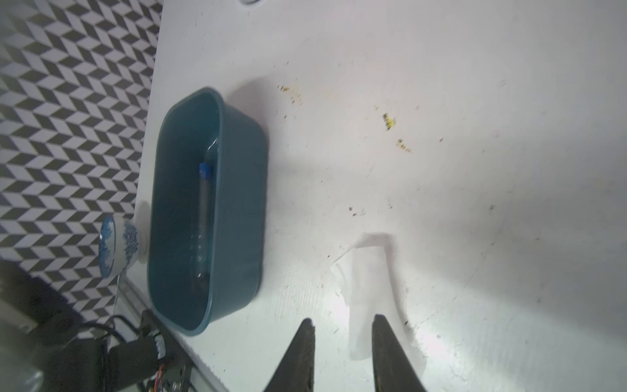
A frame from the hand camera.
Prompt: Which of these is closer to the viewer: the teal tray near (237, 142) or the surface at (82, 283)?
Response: The teal tray near (237, 142).

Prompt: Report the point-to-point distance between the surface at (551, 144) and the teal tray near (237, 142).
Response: Just about 9.6 inches.

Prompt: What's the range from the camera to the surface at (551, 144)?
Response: Approximately 5.0 inches.

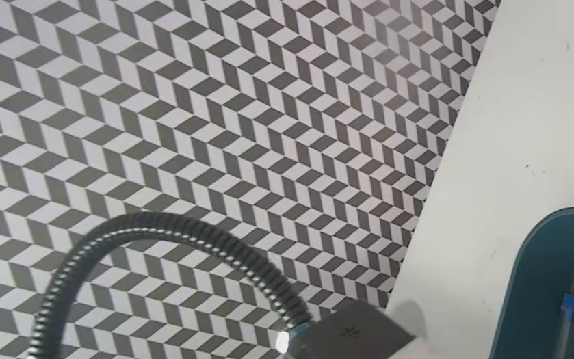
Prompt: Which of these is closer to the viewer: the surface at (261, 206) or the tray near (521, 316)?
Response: The tray near (521, 316).

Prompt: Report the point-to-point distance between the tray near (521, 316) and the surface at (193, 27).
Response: Just about 19.1 inches.

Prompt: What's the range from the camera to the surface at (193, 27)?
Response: Approximately 24.0 inches.

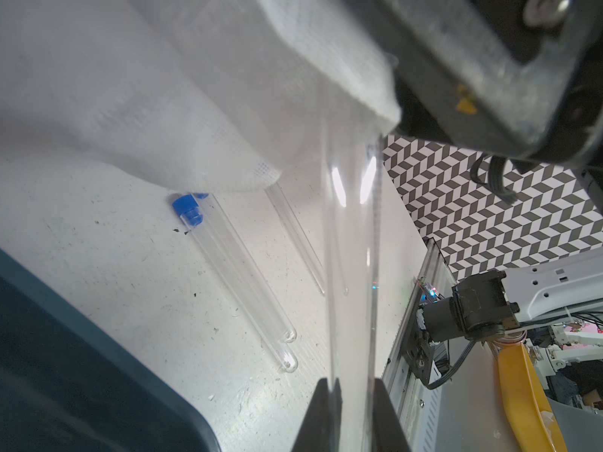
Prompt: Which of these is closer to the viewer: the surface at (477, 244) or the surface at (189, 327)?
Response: The surface at (189, 327).

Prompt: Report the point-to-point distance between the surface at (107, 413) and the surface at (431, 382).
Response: Just about 15.7 inches.

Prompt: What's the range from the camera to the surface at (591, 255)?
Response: Approximately 10.5 inches.

